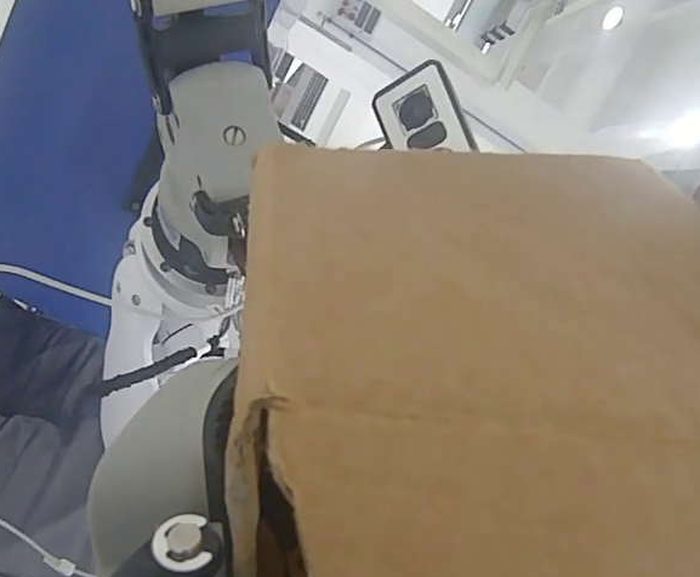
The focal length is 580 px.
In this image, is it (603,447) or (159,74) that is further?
(159,74)

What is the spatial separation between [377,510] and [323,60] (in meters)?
6.790

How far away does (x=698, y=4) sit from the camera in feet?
18.564

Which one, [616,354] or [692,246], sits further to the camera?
[692,246]

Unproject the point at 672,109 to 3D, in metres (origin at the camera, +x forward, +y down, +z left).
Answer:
(5.971, -1.565, -2.872)

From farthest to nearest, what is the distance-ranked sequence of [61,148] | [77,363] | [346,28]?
[346,28], [77,363], [61,148]

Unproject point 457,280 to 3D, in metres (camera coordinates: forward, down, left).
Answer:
(0.109, -0.001, -0.019)

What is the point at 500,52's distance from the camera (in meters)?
7.089

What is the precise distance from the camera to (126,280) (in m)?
0.354

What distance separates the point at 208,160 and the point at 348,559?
0.658ft

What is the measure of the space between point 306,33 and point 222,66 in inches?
259.13

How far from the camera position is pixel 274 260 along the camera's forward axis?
0.348 feet

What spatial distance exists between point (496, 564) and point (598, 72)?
24.279 feet

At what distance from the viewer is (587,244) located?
0.404 feet

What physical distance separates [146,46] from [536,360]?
0.649ft

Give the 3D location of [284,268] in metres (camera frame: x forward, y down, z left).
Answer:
(0.105, -0.003, 0.012)

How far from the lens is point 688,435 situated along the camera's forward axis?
9.0cm

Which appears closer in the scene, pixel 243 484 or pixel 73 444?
pixel 243 484

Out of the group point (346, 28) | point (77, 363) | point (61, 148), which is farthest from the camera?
point (346, 28)

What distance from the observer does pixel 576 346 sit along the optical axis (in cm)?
10.1

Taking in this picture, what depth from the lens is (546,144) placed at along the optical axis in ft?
22.342

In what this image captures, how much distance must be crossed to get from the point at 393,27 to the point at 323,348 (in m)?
6.891

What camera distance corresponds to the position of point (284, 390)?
0.084 meters
